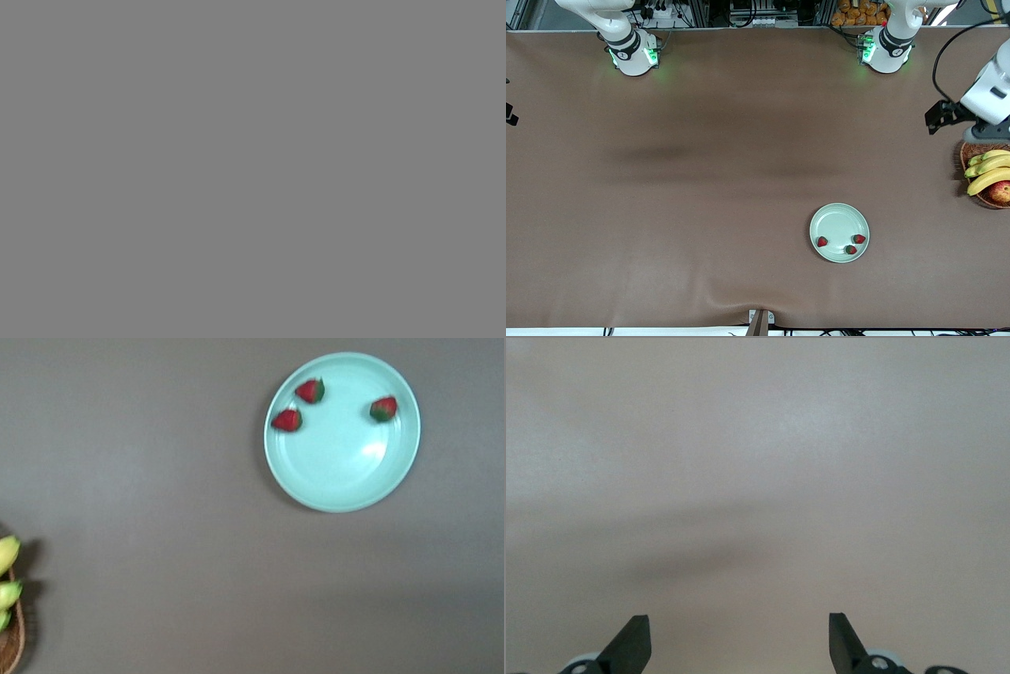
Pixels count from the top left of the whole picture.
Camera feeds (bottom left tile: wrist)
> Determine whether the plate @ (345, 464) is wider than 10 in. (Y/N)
N
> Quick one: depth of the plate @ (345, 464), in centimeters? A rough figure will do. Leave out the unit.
56
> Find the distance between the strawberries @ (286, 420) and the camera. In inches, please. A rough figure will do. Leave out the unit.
21
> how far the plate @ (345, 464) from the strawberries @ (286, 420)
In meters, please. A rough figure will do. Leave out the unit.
0.10
